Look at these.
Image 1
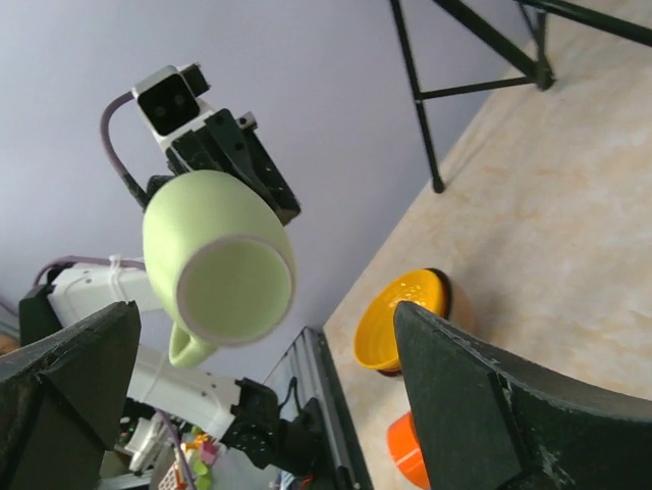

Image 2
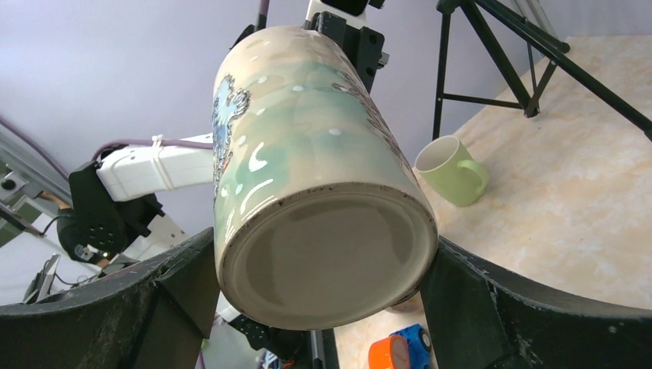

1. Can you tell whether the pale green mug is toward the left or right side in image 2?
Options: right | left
right
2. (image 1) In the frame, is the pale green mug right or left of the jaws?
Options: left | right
left
